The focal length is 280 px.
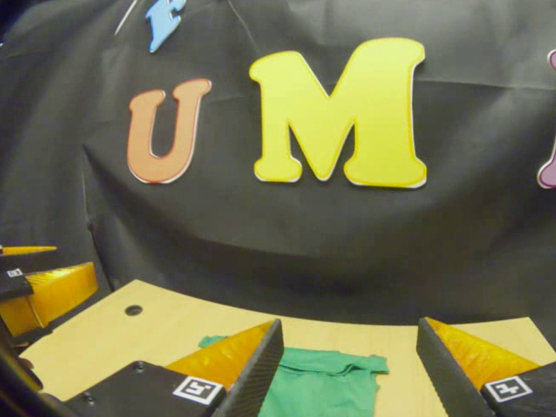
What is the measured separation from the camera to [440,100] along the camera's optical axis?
362mm

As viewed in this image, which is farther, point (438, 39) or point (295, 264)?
point (295, 264)

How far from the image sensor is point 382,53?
0.390 metres

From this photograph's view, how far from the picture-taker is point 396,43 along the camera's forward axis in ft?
1.225

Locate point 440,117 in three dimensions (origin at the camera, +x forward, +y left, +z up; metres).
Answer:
(0.370, -0.262, 0.177)

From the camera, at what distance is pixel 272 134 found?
52.8cm

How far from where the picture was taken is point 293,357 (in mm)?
440

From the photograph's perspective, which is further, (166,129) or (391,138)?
(166,129)

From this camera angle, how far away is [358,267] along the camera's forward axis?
516 mm

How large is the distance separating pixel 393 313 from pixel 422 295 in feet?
0.280

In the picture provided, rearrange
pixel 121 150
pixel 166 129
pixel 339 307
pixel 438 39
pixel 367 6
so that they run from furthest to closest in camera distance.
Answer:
pixel 121 150 > pixel 166 129 > pixel 339 307 > pixel 367 6 > pixel 438 39

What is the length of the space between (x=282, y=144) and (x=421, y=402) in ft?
1.932

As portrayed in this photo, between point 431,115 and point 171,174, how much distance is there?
0.602 m

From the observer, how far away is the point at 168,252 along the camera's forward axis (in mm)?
745

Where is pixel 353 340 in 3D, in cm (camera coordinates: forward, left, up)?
(47.6, -13.6, -30.5)

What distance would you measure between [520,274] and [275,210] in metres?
0.544

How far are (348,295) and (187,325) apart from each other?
1.253 feet

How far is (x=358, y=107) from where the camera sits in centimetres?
43.5

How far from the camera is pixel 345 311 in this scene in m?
0.571

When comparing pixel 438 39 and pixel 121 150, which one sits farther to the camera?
pixel 121 150

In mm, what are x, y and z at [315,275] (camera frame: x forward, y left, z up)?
(566, -76, -164)

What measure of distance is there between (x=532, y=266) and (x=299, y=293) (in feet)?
1.734

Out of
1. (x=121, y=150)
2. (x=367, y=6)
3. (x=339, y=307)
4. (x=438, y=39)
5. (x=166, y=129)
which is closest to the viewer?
(x=438, y=39)
